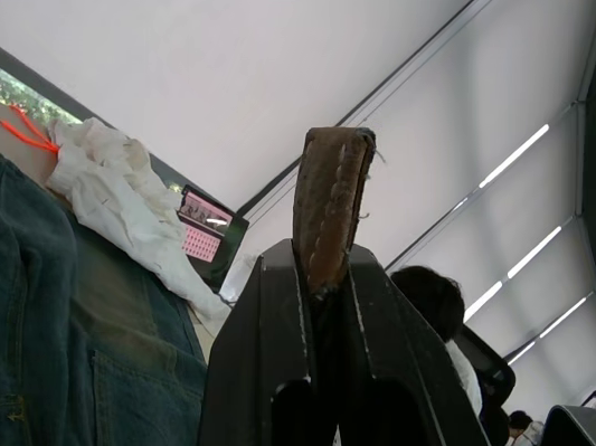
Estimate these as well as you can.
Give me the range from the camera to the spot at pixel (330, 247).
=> 7.3 cm.
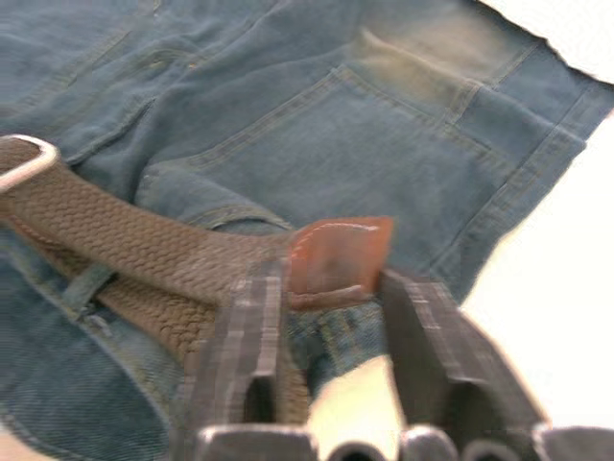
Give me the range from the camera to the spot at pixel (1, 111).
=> 22.1 cm.
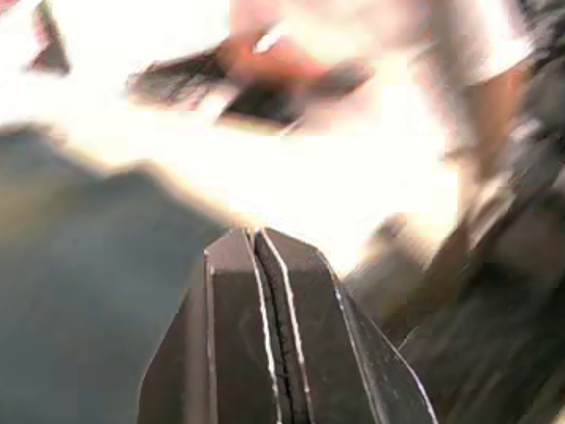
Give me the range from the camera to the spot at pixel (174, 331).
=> 7.1 cm.
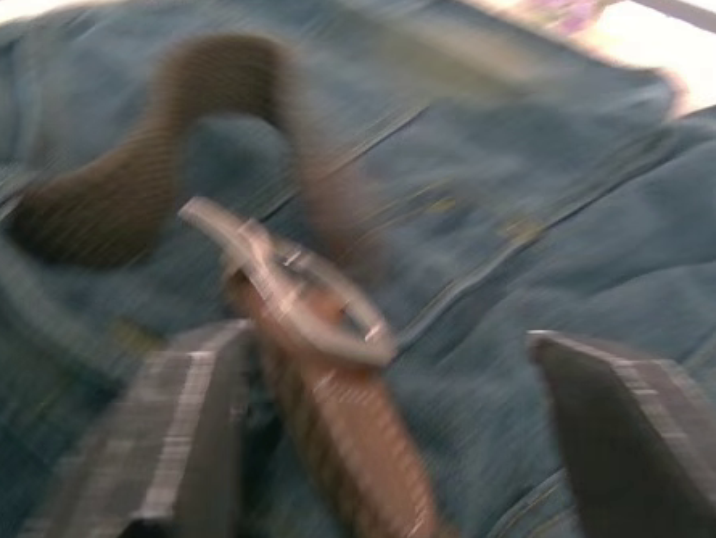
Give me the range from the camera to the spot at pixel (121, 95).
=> 22.8 cm.
